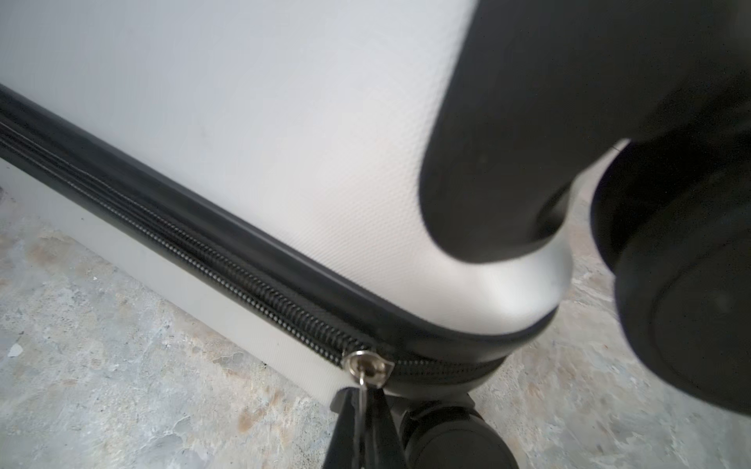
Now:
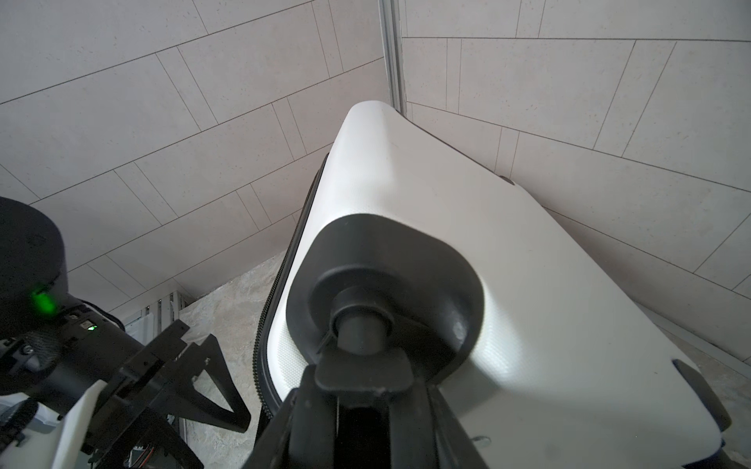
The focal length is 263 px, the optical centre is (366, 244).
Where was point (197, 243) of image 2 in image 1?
out of view
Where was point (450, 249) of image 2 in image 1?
moved
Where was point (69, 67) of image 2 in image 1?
out of view
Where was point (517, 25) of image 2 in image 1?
out of view
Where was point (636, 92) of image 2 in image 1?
out of view
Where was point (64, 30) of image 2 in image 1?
out of view
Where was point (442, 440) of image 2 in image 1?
on the gripper
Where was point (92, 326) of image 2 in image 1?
moved
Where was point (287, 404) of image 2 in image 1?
on the gripper
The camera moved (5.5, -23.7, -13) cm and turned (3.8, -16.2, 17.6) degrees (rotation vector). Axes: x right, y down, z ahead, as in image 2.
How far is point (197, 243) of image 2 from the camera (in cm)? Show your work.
In image 1: out of view, so can't triangulate
Depth ≈ 66.7 cm
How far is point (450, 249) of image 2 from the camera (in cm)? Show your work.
In image 1: it moved, so can't triangulate
Depth ≈ 11.3 cm
